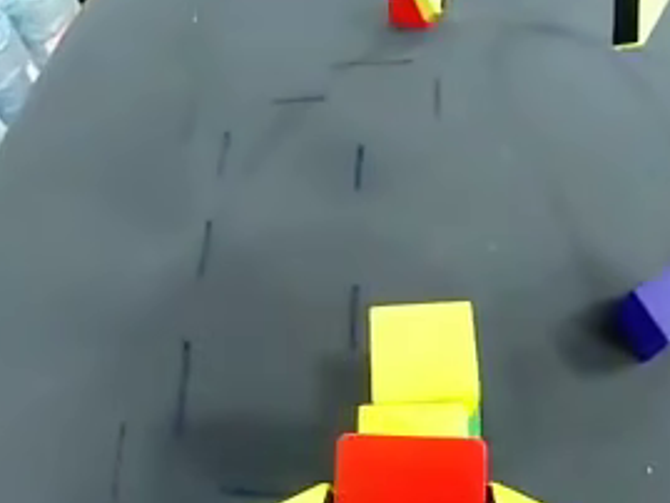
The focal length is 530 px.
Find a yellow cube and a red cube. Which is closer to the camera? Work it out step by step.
Yellow cube: at (424, 342), depth ≈ 15.3 cm
Red cube: at (409, 494), depth ≈ 9.9 cm
Depths: 9.9 < 15.3
Closer: red cube
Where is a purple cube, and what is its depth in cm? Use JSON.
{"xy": [663, 307], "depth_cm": 22.1}
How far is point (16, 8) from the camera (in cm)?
112.7
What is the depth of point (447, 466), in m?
0.10
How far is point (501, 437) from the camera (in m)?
0.23
